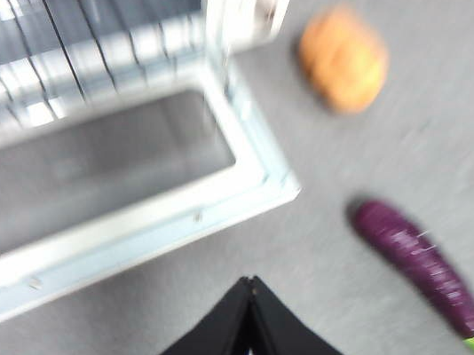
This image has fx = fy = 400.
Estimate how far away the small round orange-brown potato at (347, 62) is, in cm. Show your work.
True span ≈ 9.4 cm
Opposite edges: (310, 21), (376, 95)
Apparent span = √((376 - 310)² + (95 - 21)²) = 99 px
Distance = focal length · true span / apparent span = 400 · 9.4 / 99 = 38.0 cm
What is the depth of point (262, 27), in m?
0.373
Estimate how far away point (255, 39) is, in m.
0.387
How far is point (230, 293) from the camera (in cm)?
11.6
